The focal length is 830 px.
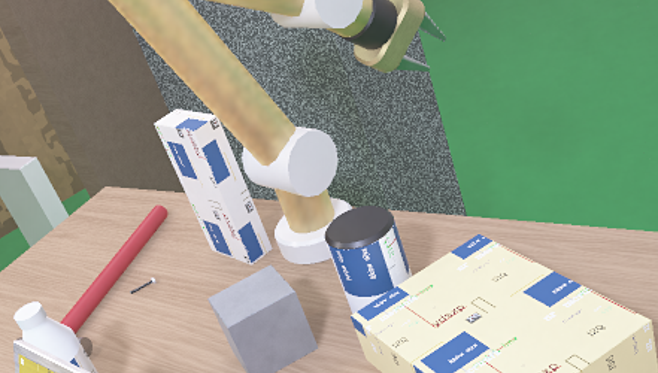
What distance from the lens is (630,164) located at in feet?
8.850

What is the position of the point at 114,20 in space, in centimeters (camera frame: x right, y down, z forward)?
(-51.4, -39.7, 196.7)

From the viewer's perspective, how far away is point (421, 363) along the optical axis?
0.726 m

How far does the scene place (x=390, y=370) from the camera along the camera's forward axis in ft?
2.600

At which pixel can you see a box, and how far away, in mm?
[506,351], 709 mm

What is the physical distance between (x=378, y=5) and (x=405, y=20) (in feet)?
0.163

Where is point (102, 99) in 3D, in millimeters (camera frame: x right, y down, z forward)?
(-540, -208, 1949)

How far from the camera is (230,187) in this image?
1.018 m

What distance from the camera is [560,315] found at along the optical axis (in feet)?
2.389

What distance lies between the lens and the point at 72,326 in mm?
1034

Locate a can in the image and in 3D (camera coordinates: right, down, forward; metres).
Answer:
(367, 254), at (0.038, 0.068, 0.833)

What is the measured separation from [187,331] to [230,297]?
0.467 ft

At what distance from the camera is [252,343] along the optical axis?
0.841 m

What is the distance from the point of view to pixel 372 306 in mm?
816
